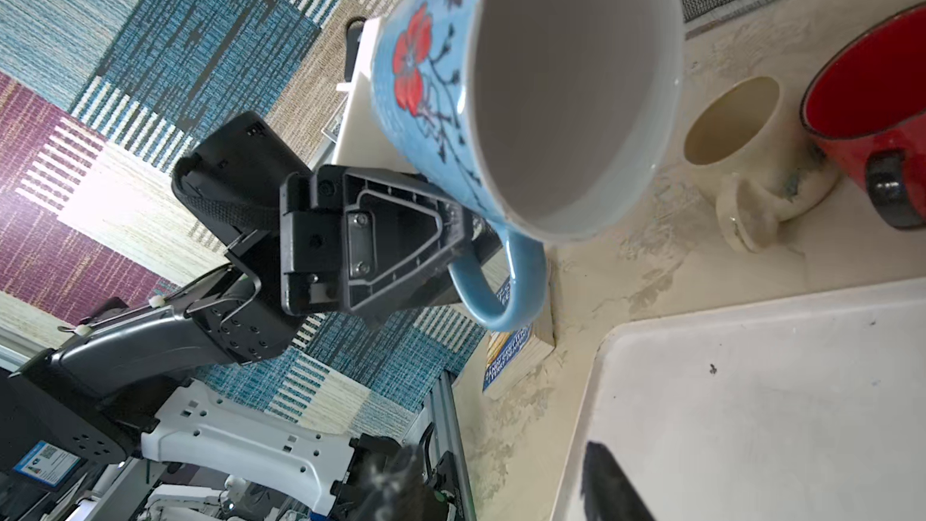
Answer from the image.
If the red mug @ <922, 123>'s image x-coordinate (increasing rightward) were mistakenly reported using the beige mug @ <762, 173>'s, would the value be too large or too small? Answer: too small
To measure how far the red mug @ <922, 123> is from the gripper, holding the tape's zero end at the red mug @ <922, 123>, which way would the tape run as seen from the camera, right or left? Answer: left
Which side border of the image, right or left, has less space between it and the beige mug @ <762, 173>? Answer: right
